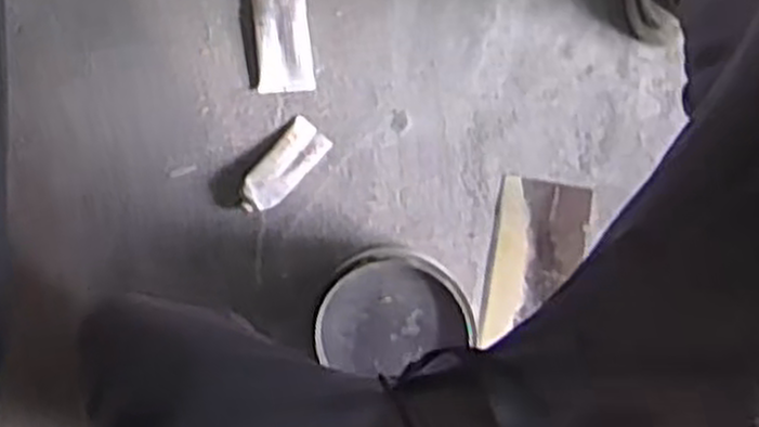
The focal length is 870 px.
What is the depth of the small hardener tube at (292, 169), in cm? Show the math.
Endpoints: (317, 127), (247, 212)
True size ≈ 11.4 cm
Size in pixels = √((317 - 247)² + (212 - 127)²) = 110 px
Distance = focal length × true size / size in pixels = 870 × 11.4 / 110 = 90.2 cm
